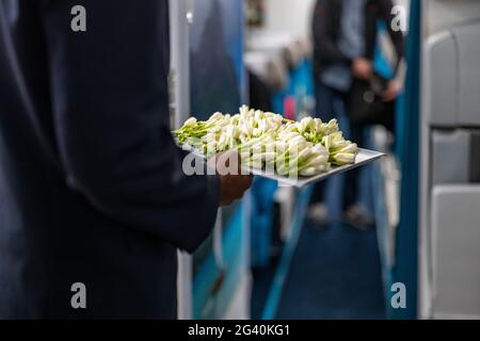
What's the range from the camera to the pile of white flowers (meters)?
=> 2.05
By what amount is point (368, 97) deeper than the white serving tray located at (320, 177) (meters)?
=> 0.92
Could you estimate how far point (30, 242) is from the camera (meters)?
=> 1.90
What is the true 3D distance from the pile of white flowers located at (272, 142) to the white serving tray located at (320, 177) (meters)?
=> 0.15
Between point (36, 276) and point (368, 97), how far is it (meters)?
=> 1.24
Estimate the true distance between point (84, 163) and point (30, 242). Report lengths in meters.
=> 0.21
